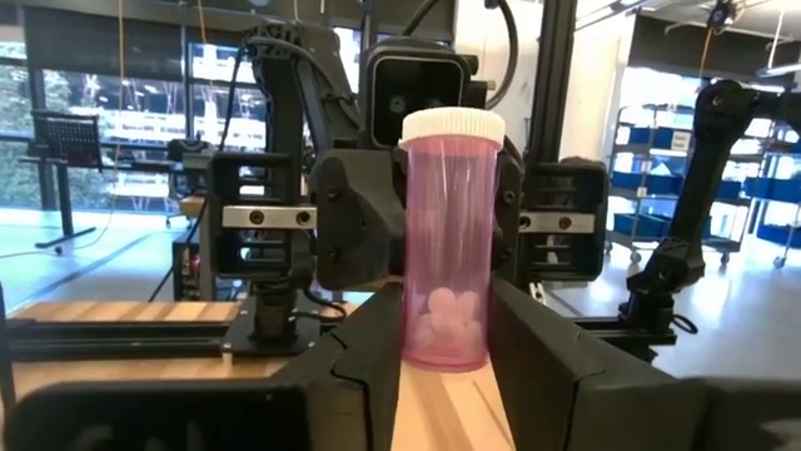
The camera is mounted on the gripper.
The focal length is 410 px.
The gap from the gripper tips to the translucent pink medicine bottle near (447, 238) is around 2.1cm.
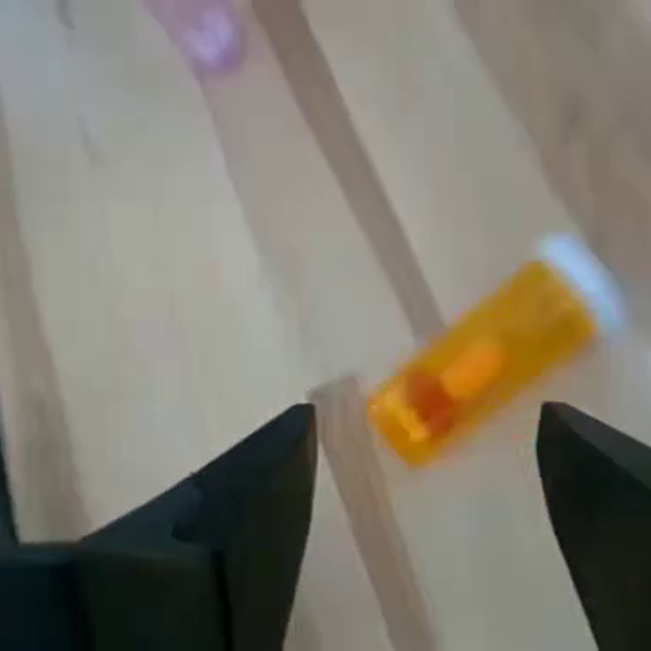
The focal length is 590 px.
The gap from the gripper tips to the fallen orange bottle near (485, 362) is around 4.2cm.
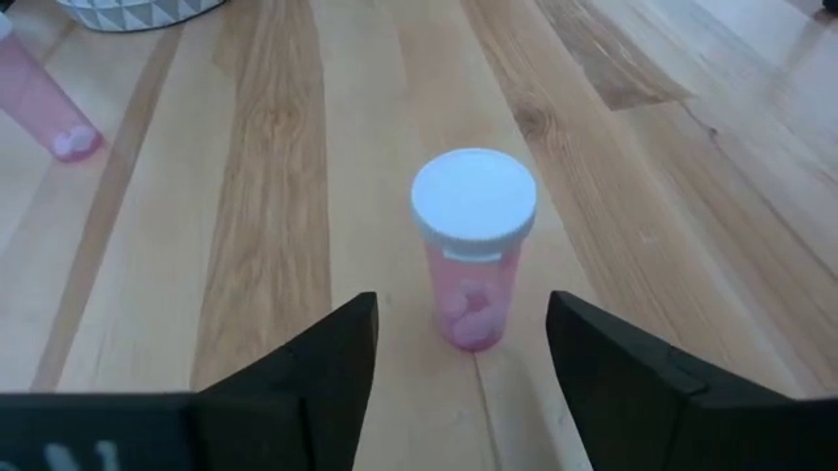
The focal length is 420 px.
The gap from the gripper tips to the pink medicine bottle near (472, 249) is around 2.8cm.
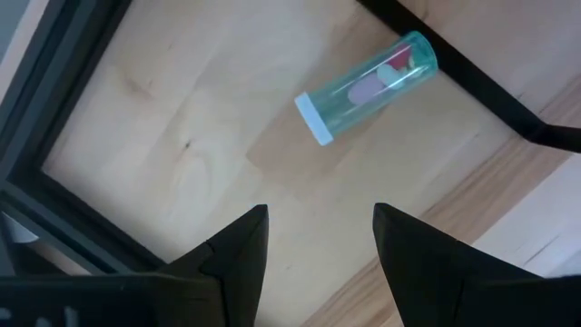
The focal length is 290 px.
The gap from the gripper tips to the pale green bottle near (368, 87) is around 7.3cm.
